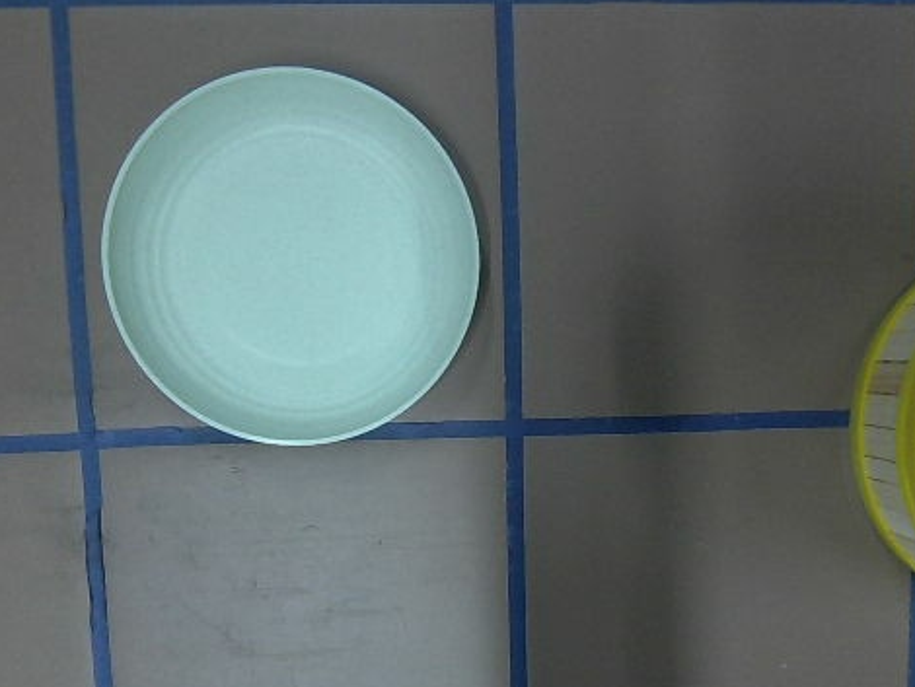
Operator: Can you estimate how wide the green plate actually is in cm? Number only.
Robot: 19.9
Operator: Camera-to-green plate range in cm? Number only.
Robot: 50.1
